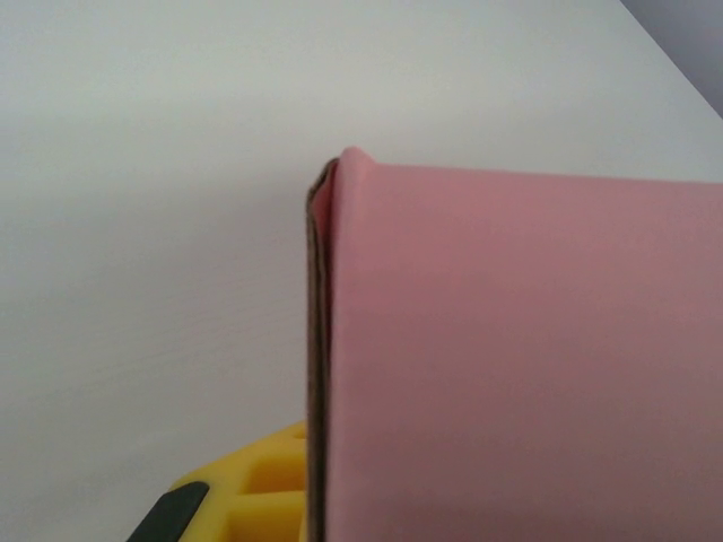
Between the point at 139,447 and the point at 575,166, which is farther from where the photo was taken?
the point at 575,166

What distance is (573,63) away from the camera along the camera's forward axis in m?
0.46

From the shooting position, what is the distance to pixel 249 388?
0.696ft

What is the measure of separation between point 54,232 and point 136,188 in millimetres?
45

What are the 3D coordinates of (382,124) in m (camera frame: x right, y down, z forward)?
(0.018, -0.107, 0.323)

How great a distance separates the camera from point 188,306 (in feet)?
0.72

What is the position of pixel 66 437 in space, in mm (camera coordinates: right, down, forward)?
(-120, 68, 180)

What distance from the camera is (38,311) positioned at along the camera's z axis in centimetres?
19.7

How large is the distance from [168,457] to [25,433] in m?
0.06

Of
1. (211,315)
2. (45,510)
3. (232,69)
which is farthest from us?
(232,69)

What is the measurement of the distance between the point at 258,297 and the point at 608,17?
1.887ft

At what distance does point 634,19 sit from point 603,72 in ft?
0.54

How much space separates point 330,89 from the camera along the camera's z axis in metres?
0.32

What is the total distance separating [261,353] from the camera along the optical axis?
0.727 feet

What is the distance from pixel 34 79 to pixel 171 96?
0.07 metres

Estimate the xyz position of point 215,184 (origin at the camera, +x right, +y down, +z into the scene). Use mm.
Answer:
(-82, -50, 255)

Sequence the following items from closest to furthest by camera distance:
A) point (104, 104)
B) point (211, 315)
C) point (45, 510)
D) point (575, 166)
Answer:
point (45, 510), point (211, 315), point (104, 104), point (575, 166)

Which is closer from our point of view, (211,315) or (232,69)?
(211,315)

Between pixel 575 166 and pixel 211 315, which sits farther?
pixel 575 166

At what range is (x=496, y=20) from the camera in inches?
17.54

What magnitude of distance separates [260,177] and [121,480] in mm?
171

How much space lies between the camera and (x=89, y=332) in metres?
0.20

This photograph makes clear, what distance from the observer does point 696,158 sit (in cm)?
46.1
